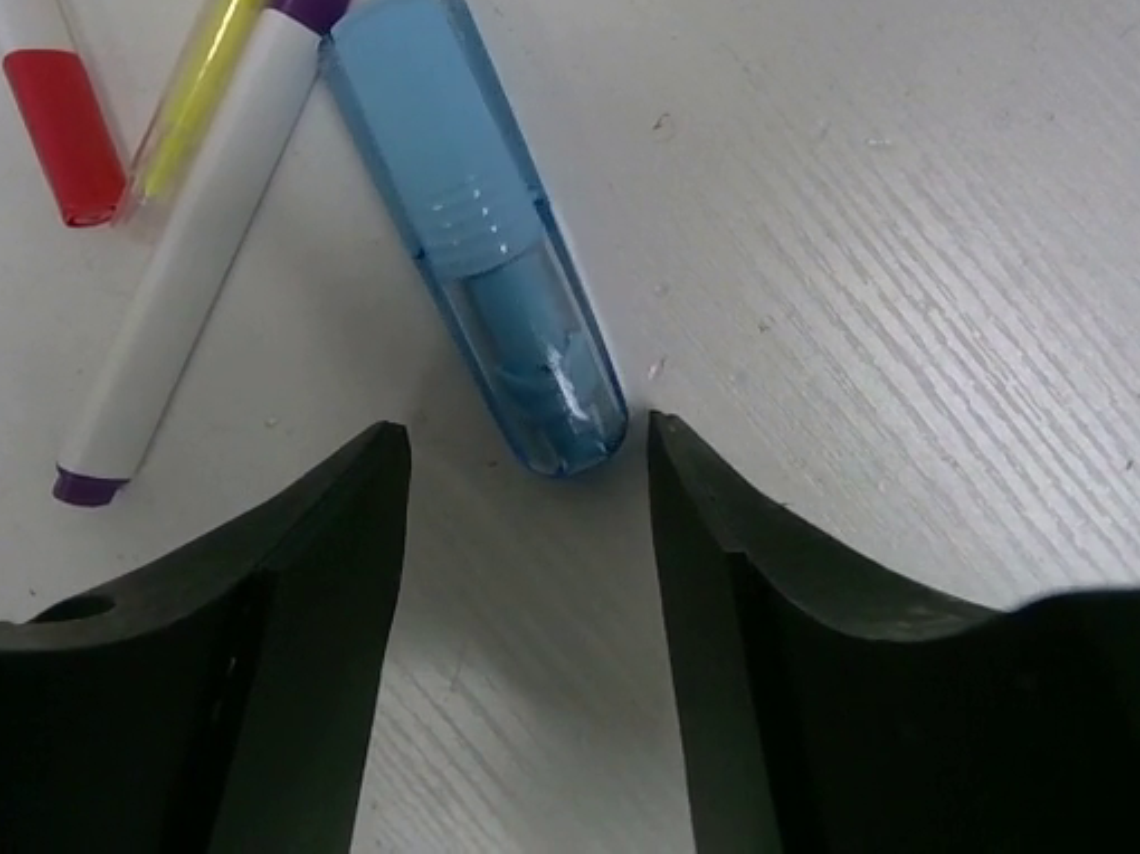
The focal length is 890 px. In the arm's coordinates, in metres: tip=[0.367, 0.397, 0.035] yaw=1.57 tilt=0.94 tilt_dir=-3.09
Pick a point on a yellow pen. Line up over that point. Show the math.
Yellow pen: pixel (231, 27)
Spot straight below the gripper: (527, 437)
Offset right in the picture ≈ -0.051 m
Offset up in the picture ≈ 0.072 m
Picture right, in the arm's axes = (cos(yaw), sin(yaw)) = (cos(1.57), sin(1.57)) = (0.001, 1.000)
Picture up, in the arm's axes = (-sin(yaw), cos(yaw)) = (-1.000, 0.001)
Move = offset right × picture right + offset up × picture up = -0.051 × (0.001, 1.000) + 0.072 × (-1.000, 0.001) = (-0.072, -0.051) m
Goal = tip + move = (0.367, 0.397) + (-0.072, -0.051) = (0.295, 0.346) m
Distance to move = √((-0.072)² + (-0.051)²) = 0.088 m
Already lined up (within 0.02 m)? 0.088 ≥ 0.02, so no
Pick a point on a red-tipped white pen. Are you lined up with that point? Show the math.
Red-tipped white pen: pixel (7, 5)
Spot straight below the gripper: (527, 437)
Offset right in the picture ≈ -0.091 m
Offset up in the picture ≈ 0.078 m
Picture right, in the arm's axes = (cos(yaw), sin(yaw)) = (cos(1.57), sin(1.57)) = (0.001, 1.000)
Picture up, in the arm's axes = (-sin(yaw), cos(yaw)) = (-1.000, 0.001)
Move = offset right × picture right + offset up × picture up = -0.091 × (0.001, 1.000) + 0.078 × (-1.000, 0.001) = (-0.078, -0.091) m
Goal = tip + move = (0.367, 0.397) + (-0.078, -0.091) = (0.289, 0.306) m
Distance to move = √((-0.078)² + (-0.091)²) = 0.120 m
Lined up (within 0.02 m)? 0.120 ≥ 0.02, so no
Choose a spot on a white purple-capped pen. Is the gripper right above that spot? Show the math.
White purple-capped pen: pixel (197, 267)
Spot straight below the gripper: (527, 437)
Offset right in the picture ≈ -0.058 m
Offset up in the picture ≈ 0.031 m
Picture right, in the arm's axes = (cos(yaw), sin(yaw)) = (cos(1.57), sin(1.57)) = (0.001, 1.000)
Picture up, in the arm's axes = (-sin(yaw), cos(yaw)) = (-1.000, 0.001)
Move = offset right × picture right + offset up × picture up = -0.058 × (0.001, 1.000) + 0.031 × (-1.000, 0.001) = (-0.031, -0.058) m
Goal = tip + move = (0.367, 0.397) + (-0.031, -0.058) = (0.336, 0.339) m
Distance to move = √((-0.031)² + (-0.058)²) = 0.066 m
Lined up (within 0.02 m)? 0.066 ≥ 0.02, so no
